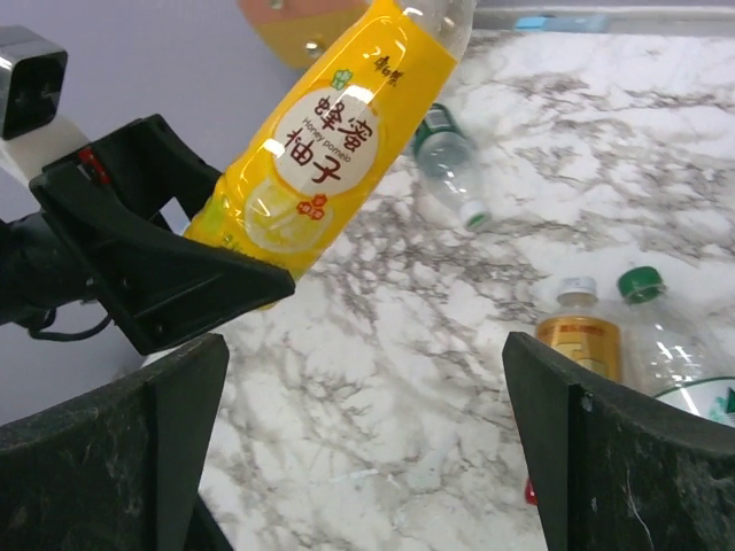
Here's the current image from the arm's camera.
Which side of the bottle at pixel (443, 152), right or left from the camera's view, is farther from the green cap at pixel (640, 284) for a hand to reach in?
Left
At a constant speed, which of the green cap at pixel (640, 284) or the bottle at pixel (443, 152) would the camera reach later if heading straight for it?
The bottle
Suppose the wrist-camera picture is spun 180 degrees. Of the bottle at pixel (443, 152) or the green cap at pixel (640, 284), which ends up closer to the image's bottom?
The bottle
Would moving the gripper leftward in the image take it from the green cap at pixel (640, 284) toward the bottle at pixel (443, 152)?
Yes
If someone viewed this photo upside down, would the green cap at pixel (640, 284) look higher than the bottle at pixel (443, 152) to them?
Yes
